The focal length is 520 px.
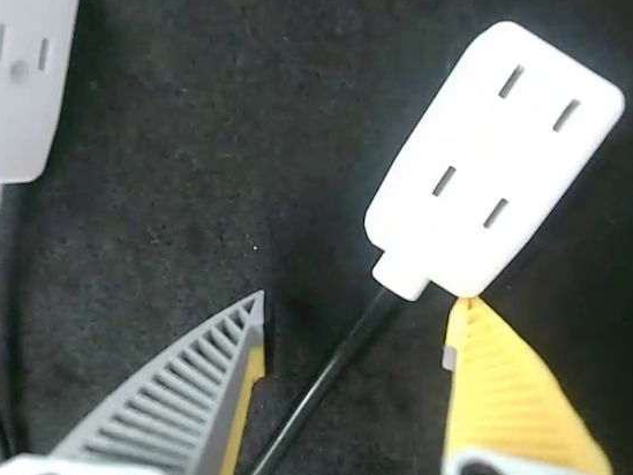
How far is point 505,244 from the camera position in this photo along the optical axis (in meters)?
0.11

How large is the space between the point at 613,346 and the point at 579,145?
0.06m

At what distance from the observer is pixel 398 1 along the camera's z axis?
0.12m

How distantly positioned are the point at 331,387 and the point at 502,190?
6.4cm

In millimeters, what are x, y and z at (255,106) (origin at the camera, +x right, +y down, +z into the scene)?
(-14, -31, 122)

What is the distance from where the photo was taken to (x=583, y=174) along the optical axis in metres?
0.12

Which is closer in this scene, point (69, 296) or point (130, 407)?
point (130, 407)

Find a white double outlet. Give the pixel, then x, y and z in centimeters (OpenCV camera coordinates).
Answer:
[494,165], at (3.4, -1.4, 10.3)

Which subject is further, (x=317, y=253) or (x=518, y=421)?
(x=317, y=253)

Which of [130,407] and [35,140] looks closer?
[130,407]

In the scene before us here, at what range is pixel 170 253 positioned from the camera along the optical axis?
0.13 m

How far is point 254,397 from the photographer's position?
135mm

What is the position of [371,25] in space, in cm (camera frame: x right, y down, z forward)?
(1.2, -4.7, 11.7)

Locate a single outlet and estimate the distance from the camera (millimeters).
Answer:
(4, 67), 102 millimeters

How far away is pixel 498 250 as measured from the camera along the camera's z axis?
0.351ft

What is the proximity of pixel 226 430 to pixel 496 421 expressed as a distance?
0.05 metres

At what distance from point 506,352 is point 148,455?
6.9 centimetres

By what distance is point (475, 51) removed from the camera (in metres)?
0.10

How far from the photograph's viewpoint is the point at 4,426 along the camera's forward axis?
0.14 metres
